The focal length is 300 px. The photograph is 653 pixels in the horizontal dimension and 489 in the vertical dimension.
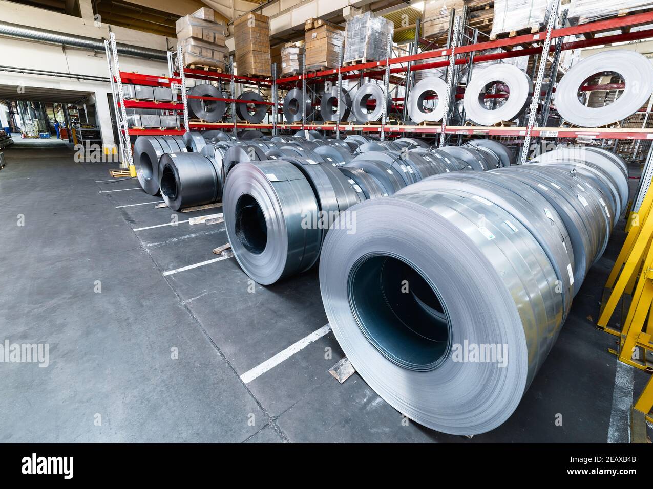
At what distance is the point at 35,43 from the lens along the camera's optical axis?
1136 cm

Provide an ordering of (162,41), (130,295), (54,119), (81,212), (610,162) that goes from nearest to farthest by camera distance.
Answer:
(130,295) → (610,162) → (81,212) → (162,41) → (54,119)

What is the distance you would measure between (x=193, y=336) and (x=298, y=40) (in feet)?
51.3

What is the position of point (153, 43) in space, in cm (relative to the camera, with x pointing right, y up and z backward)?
(-827, 960, -1428)

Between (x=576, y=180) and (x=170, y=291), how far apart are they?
3952 millimetres

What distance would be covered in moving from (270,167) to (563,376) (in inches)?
110

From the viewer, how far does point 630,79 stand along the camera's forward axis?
14.7ft

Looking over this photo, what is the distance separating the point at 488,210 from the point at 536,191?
39.5 inches

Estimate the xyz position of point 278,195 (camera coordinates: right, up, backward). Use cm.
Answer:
(-42, 43, -261)

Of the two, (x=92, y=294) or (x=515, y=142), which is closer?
(x=92, y=294)

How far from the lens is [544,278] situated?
4.43ft

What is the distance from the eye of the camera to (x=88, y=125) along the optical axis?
1584 centimetres

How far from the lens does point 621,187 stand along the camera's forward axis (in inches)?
169

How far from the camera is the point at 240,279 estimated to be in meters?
3.17

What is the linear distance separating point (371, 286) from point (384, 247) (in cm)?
61

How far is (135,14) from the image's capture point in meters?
15.2

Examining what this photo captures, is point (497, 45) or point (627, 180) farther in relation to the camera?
point (497, 45)

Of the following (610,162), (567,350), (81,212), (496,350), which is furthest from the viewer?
(81,212)

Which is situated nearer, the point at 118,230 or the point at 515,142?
the point at 118,230

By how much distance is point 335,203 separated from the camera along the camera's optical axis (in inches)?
113

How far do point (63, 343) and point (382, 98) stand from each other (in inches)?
326

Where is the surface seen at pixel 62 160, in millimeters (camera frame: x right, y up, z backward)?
(-10371, 3310, -11783)

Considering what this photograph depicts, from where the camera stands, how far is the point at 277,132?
12.4 m
